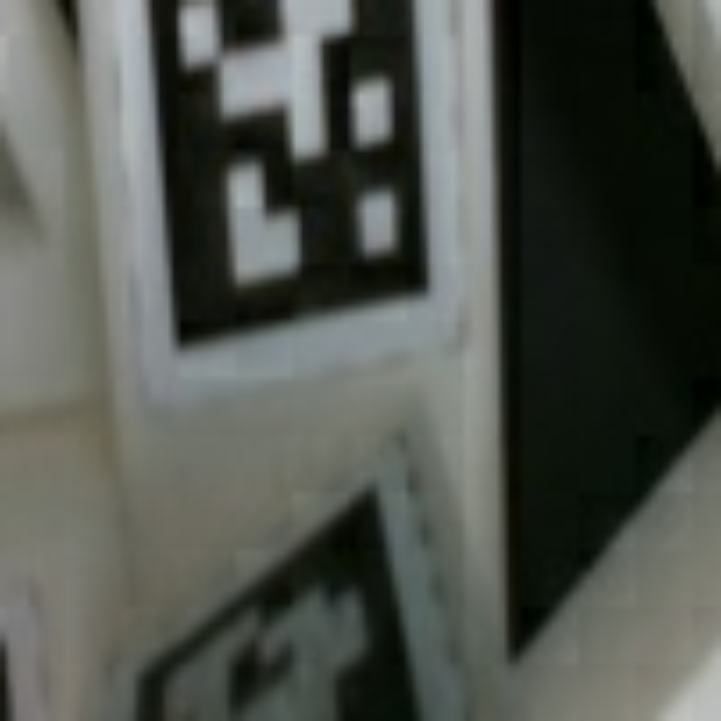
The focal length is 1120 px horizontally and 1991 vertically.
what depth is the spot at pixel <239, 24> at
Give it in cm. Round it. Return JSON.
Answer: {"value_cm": 8}
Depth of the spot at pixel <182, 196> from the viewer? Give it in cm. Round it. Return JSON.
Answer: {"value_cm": 8}
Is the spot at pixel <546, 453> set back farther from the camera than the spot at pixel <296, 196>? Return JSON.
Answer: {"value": true}
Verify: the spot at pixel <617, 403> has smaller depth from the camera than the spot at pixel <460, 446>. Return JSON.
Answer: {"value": false}
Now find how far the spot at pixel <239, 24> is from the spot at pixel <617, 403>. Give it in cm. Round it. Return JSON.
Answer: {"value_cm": 13}
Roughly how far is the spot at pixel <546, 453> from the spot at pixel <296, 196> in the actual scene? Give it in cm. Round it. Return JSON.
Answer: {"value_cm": 12}
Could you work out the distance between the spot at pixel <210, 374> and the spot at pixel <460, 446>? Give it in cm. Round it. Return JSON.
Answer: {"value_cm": 2}
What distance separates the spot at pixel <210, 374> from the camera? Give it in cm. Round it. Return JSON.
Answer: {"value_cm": 9}
